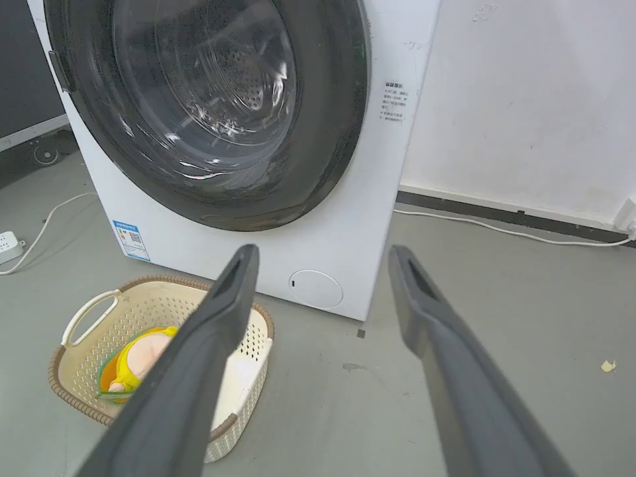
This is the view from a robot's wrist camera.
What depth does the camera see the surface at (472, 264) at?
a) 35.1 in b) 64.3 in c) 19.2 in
a)
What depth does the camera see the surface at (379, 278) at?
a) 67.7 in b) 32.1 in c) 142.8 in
b)
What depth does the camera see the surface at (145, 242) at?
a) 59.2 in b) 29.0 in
b)
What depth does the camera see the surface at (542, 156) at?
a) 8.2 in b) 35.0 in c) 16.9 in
b)
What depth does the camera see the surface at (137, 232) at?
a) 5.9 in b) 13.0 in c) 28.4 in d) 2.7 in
c)
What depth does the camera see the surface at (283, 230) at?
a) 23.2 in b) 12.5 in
a)
